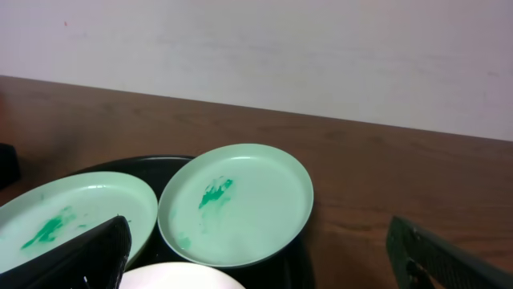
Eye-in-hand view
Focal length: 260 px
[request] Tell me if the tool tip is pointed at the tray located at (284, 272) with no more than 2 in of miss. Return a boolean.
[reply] false
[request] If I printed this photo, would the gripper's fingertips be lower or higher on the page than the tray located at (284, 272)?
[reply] higher
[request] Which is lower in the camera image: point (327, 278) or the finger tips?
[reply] point (327, 278)
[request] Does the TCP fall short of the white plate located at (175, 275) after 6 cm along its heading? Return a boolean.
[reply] true
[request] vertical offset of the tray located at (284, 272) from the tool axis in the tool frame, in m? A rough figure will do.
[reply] 0.15 m down
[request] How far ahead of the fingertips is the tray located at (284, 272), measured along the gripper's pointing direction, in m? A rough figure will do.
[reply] 0.11 m
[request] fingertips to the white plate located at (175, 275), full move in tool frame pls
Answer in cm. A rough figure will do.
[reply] 7 cm to the left, 14 cm down, 9 cm forward
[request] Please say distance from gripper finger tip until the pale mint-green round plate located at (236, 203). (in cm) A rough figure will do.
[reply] 23 cm
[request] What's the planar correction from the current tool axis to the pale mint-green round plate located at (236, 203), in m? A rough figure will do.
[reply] 0.02 m to the left, 0.13 m down
